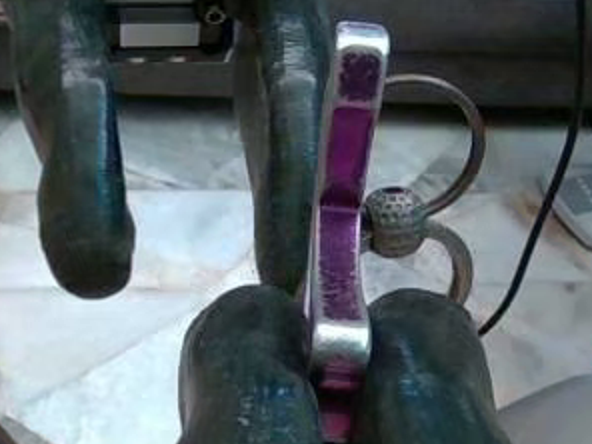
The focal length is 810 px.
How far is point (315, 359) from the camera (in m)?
0.085
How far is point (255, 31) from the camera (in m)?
0.171
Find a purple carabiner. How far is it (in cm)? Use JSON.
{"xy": [355, 97], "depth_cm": 8.6}
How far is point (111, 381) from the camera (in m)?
1.081
